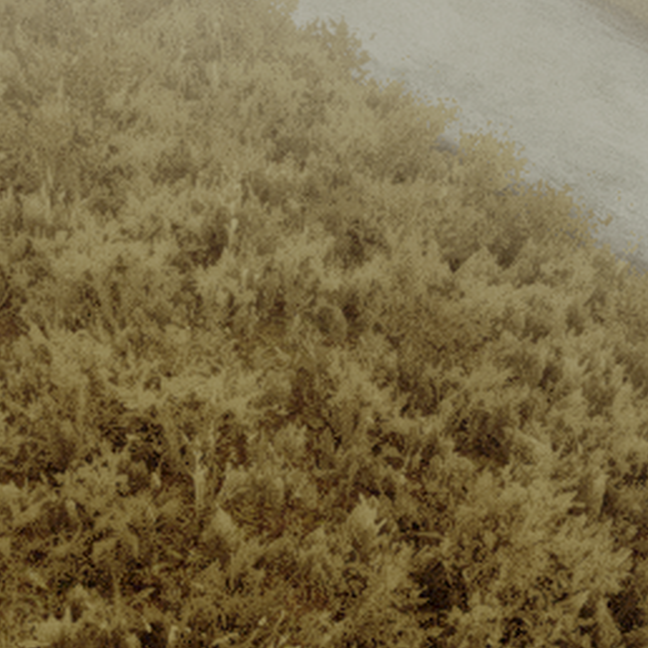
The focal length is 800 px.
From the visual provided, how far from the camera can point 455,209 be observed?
596 cm

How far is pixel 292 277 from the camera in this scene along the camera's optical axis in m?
5.26

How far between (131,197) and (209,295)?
2.50 ft

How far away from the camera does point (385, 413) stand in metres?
4.10

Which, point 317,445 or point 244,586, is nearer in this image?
point 244,586

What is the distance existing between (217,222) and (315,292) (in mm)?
929

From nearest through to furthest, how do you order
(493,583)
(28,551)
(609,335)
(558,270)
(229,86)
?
(28,551) → (493,583) → (609,335) → (558,270) → (229,86)

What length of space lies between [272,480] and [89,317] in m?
1.44

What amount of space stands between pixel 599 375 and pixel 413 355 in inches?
56.1

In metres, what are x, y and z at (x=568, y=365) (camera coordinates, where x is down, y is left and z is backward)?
(0.30, -1.62, -5.23)

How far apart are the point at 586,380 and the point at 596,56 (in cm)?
907

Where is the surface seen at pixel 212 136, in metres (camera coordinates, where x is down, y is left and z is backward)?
(-1.35, 0.82, -6.24)

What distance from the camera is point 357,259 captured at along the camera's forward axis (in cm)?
616

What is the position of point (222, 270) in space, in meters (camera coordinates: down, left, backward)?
(-0.30, 0.61, -5.00)

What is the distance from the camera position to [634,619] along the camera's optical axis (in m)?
3.89

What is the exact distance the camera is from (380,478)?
4274 millimetres

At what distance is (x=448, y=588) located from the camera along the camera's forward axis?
3727 millimetres

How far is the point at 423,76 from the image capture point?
32.6 ft

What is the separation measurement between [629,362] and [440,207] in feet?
5.74

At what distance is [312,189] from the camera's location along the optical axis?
6.60 m

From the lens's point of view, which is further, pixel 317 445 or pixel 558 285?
pixel 558 285

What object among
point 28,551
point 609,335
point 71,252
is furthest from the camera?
point 609,335

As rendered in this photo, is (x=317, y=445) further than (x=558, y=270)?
No
